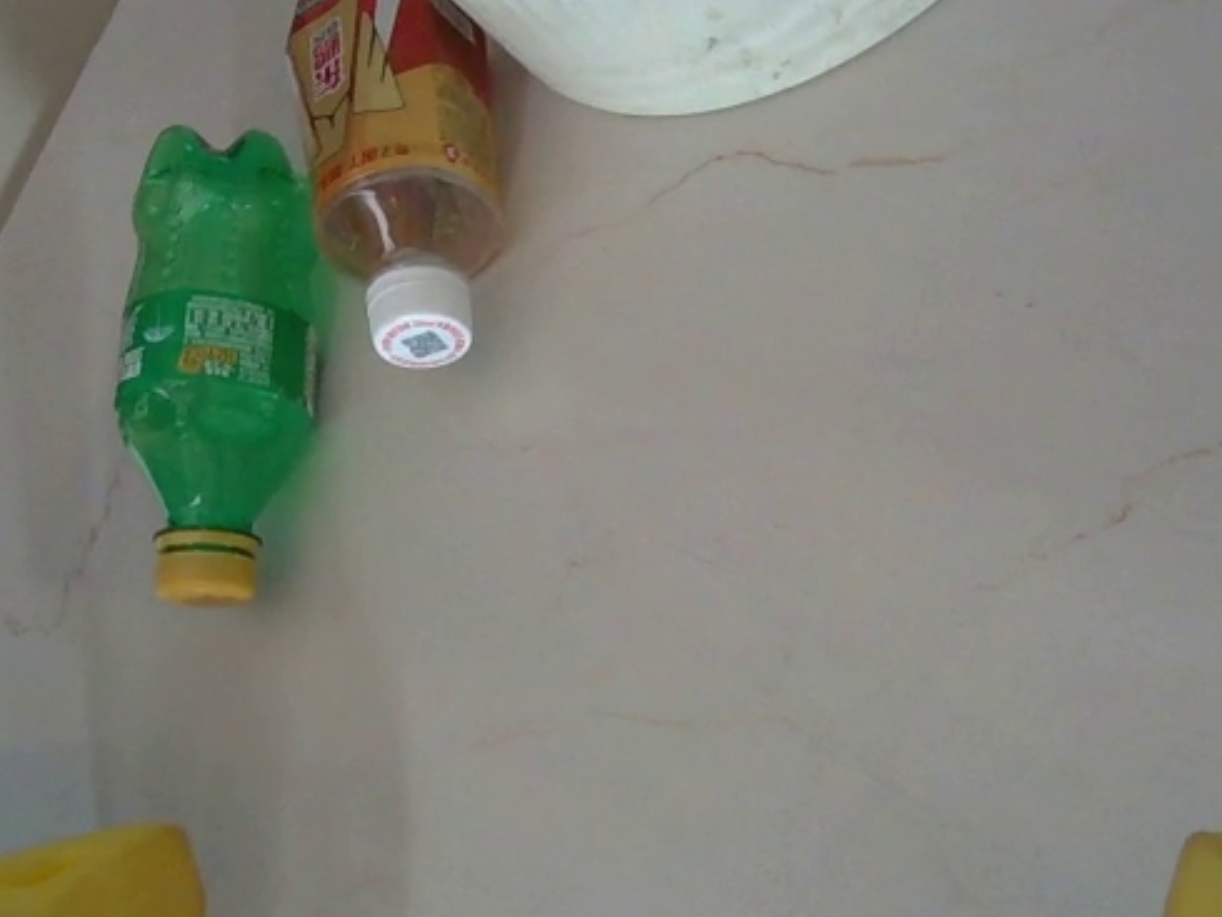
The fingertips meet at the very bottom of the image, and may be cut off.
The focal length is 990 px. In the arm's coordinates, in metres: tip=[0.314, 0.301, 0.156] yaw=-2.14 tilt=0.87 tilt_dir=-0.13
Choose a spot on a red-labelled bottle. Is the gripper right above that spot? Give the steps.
Red-labelled bottle: pixel (403, 131)
Going straight down, the gripper lands at: (974, 853)
Offset right in the picture ≈ -0.137 m
Offset up in the picture ≈ 0.200 m
Picture right, in the arm's axes = (cos(yaw), sin(yaw)) = (cos(-2.14), sin(-2.14)) = (-0.539, -0.842)
Picture up, in the arm's axes = (-sin(yaw), cos(yaw)) = (0.842, -0.539)
Move = offset right × picture right + offset up × picture up = -0.137 × (-0.539, -0.842) + 0.200 × (0.842, -0.539) = (0.242, 0.008) m
Target = tip + move = (0.314, 0.301) + (0.242, 0.008) = (0.556, 0.309) m
Distance to move = √(0.242² + 0.008²) = 0.242 m
Lined up (within 0.02 m)? 0.242 ≥ 0.02, so no
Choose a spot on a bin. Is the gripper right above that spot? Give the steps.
Bin: pixel (675, 3)
Going straight down, the gripper lands at: (974, 853)
Offset right in the picture ≈ -0.048 m
Offset up in the picture ≈ 0.208 m
Picture right, in the arm's axes = (cos(yaw), sin(yaw)) = (cos(-2.14), sin(-2.14)) = (-0.539, -0.842)
Picture up, in the arm's axes = (-sin(yaw), cos(yaw)) = (0.842, -0.539)
Move = offset right × picture right + offset up × picture up = -0.048 × (-0.539, -0.842) + 0.208 × (0.842, -0.539) = (0.201, -0.072) m
Target = tip + move = (0.314, 0.301) + (0.201, -0.072) = (0.515, 0.229) m
Distance to move = √(0.201² + (-0.072)²) = 0.214 m
Lined up (within 0.02 m)? 0.214 ≥ 0.02, so no
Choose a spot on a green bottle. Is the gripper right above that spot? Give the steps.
Green bottle: pixel (221, 366)
Going straight down, the gripper lands at: (974, 853)
Offset right in the picture ≈ -0.210 m
Offset up in the picture ≈ 0.142 m
Picture right, in the arm's axes = (cos(yaw), sin(yaw)) = (cos(-2.14), sin(-2.14)) = (-0.539, -0.842)
Picture up, in the arm's axes = (-sin(yaw), cos(yaw)) = (0.842, -0.539)
Move = offset right × picture right + offset up × picture up = -0.210 × (-0.539, -0.842) + 0.142 × (0.842, -0.539) = (0.233, 0.100) m
Target = tip + move = (0.314, 0.301) + (0.233, 0.100) = (0.547, 0.401) m
Distance to move = √(0.233² + 0.100²) = 0.254 m
Lined up (within 0.02 m)? 0.254 ≥ 0.02, so no
